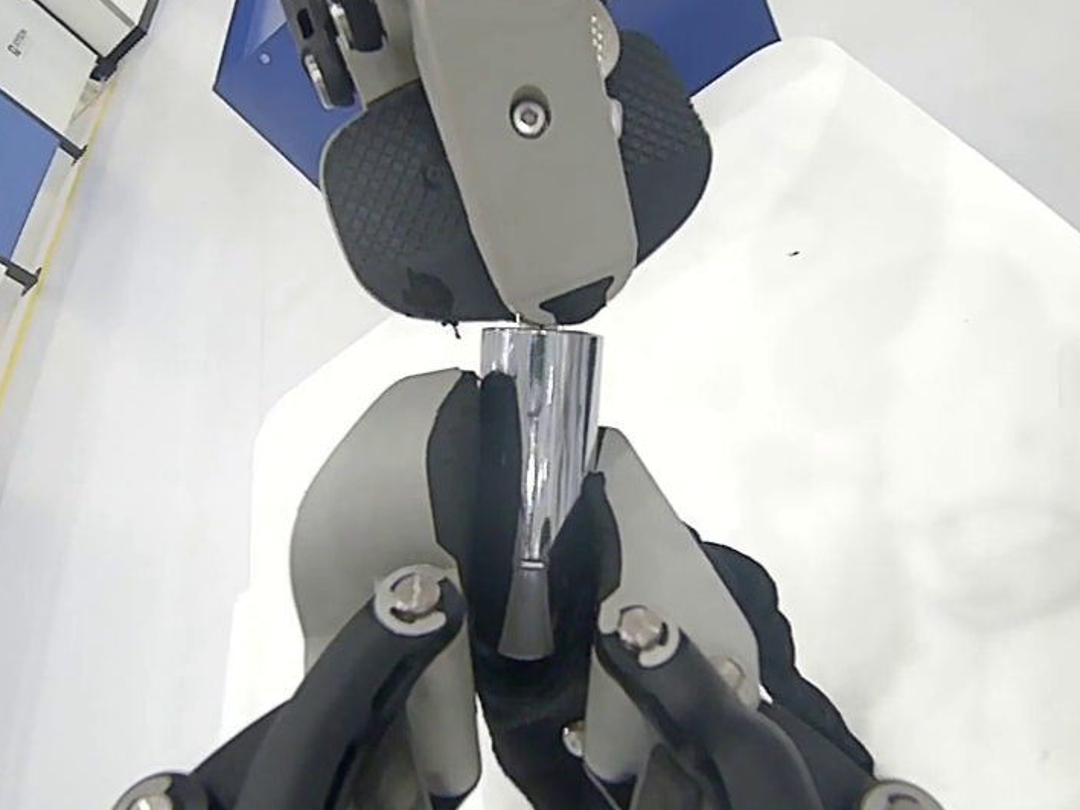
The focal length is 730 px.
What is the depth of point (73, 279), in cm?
354.9
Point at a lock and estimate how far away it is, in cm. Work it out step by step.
Location: (549, 451)
Edge pixels: (533, 658), (539, 328)
Size in the image = √((539 - 533)² + (658 - 328)²) = 330 px
Physical size ≈ 5.0 cm
Distance from the camera = focal length × physical size / size in the image = 730 × 5.0 / 330 = 11.1 cm
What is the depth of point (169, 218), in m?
3.131
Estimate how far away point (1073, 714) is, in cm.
27.2
